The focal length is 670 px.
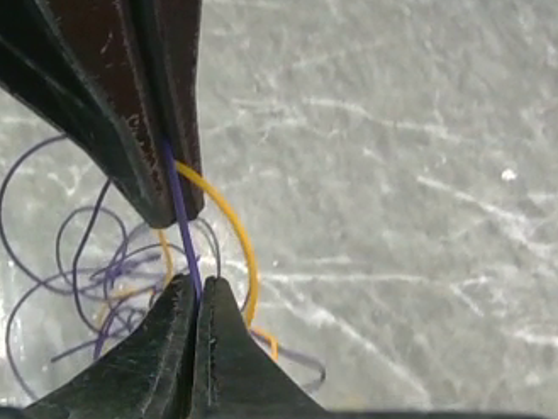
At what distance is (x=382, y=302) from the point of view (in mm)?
455

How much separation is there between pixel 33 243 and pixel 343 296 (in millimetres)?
215

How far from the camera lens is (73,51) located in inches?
4.91

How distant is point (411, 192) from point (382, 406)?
0.155 metres

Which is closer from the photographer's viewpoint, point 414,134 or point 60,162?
point 60,162

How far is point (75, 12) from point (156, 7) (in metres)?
0.019

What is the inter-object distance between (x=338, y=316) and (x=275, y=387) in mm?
367

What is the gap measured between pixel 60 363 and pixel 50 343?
0.015 meters

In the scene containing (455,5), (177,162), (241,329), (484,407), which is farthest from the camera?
(455,5)

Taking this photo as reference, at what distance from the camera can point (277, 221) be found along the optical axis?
18.59 inches

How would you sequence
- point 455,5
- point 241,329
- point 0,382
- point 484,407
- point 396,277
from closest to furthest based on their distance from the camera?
1. point 241,329
2. point 0,382
3. point 484,407
4. point 396,277
5. point 455,5

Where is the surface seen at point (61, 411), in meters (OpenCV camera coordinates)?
(-0.025, 0.023, 0.073)

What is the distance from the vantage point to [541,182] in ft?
1.669

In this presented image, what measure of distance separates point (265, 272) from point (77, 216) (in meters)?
0.137

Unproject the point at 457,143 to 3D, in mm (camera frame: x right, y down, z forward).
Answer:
(133, -50, 516)

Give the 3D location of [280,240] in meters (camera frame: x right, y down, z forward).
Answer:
(0.000, 0.021, 0.467)

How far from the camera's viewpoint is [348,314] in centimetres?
44.8

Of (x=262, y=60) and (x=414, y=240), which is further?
(x=262, y=60)

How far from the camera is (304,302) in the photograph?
44.9 cm

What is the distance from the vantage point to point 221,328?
0.360 ft

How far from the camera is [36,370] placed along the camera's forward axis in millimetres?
410

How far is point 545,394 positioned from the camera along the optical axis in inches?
17.34

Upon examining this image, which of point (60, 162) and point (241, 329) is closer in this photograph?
point (241, 329)
